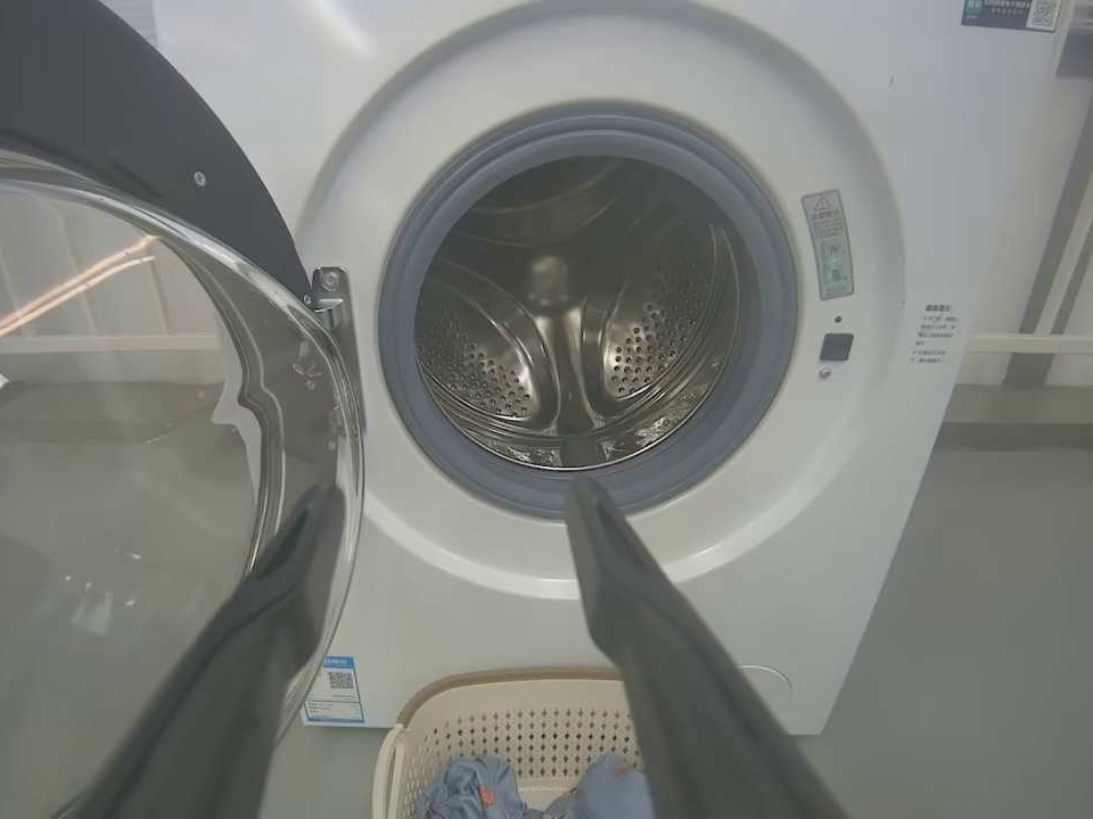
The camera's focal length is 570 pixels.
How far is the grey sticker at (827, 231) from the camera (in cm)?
43.0
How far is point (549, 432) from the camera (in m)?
0.515
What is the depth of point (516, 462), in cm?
51.4
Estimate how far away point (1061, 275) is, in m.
1.202
